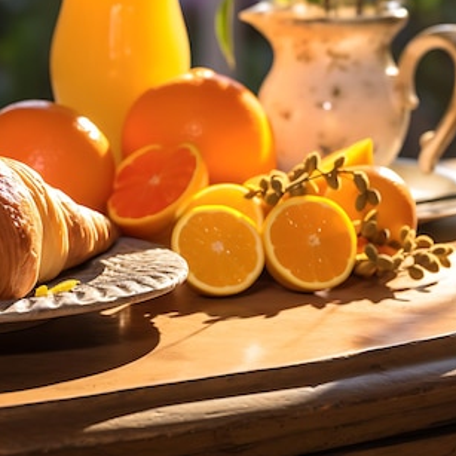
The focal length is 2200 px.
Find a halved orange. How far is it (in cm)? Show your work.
Pixel: (155, 189)
Opposite edges: (121, 229), (193, 146)
Span in the image = √((193 - 121)² + (229 - 146)²) = 110 px
True span ≈ 5.9 cm
Depth = focal length × true span / span in the image = 2200 × 5.9 / 110 = 118.0 cm
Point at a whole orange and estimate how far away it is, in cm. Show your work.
Pixel: (205, 124)
Opposite edges: (134, 103), (275, 144)
Span in the image = √((275 - 134)² + (144 - 103)²) = 147 px
True span ≈ 8.1 cm
Depth = focal length × true span / span in the image = 2200 × 8.1 / 147 = 121.2 cm
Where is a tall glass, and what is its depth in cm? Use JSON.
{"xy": [118, 0], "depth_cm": 132.8}
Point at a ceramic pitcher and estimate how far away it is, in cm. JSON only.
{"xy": [357, 82], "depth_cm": 129.9}
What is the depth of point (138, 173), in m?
1.193
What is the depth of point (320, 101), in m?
1.301
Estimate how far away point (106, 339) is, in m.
1.026
